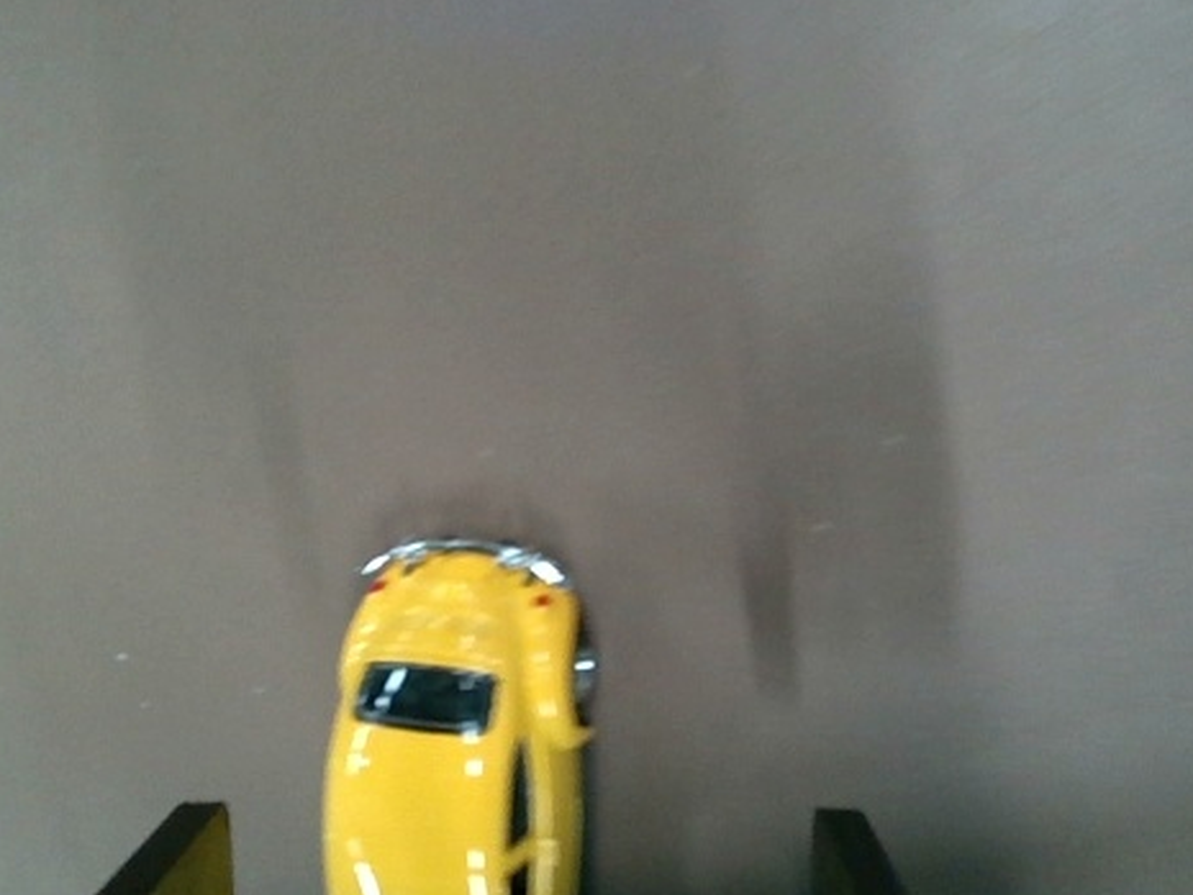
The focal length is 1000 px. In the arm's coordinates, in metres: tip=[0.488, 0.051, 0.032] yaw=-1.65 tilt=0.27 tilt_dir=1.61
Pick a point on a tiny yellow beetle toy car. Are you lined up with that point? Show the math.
Tiny yellow beetle toy car: pixel (465, 814)
Where the gripper would land: (560, 787)
Error right in the image ~ -0.013 m
Error up in the image ~ 0.000 m
Image right, in the arm's axes = (cos(yaw), sin(yaw)) = (cos(-1.65), sin(-1.65)) = (-0.079, -0.997)
Image up, in the arm's axes = (-sin(yaw), cos(yaw)) = (0.997, -0.079)
Move = error right * image right + error up * image up = -0.013 * (-0.079, -0.997) + 0.000 * (0.997, -0.079) = (0.001, 0.013) m
Goal = tip + move = (0.488, 0.051) + (0.001, 0.013) = (0.489, 0.064) m
Distance to move = sqrt(0.001**2 + 0.013**2) = 0.013 m
Lined up (within 0.02 m)? 0.013 < 0.02, so yes
